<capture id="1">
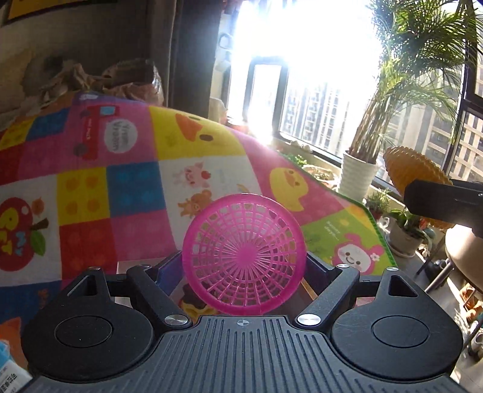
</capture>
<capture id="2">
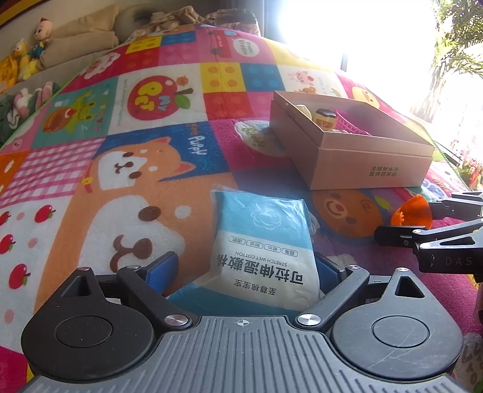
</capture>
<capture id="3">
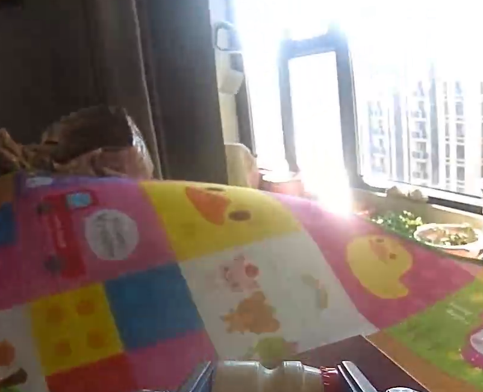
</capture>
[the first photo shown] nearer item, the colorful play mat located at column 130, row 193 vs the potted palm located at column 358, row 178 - The colorful play mat
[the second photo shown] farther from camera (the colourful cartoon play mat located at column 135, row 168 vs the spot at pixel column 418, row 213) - The colourful cartoon play mat located at column 135, row 168
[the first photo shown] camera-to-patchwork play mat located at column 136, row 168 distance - 38 centimeters
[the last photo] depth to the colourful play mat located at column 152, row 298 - 54 centimeters
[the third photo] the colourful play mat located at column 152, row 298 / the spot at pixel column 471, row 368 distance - 39 centimeters
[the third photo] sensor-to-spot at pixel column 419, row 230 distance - 210 centimeters
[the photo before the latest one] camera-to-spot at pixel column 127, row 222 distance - 19 centimeters
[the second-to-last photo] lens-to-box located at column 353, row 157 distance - 22 centimeters
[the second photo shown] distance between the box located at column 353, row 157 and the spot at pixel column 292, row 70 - 43 centimeters
